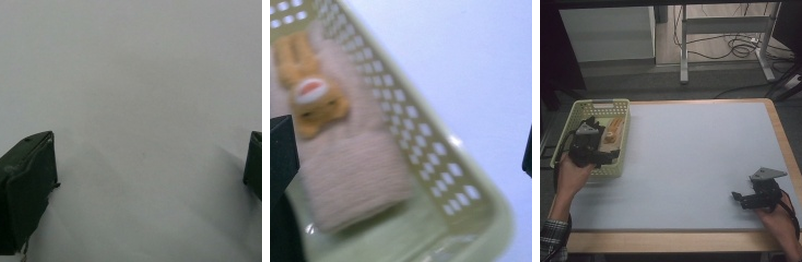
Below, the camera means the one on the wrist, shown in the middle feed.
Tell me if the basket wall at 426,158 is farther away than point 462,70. no
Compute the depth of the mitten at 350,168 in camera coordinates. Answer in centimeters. 15.8 cm
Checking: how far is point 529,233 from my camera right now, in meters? 0.187 m
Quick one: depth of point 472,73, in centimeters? 26.5 cm
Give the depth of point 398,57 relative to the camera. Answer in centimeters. 26.9 cm
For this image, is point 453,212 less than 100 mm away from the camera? no
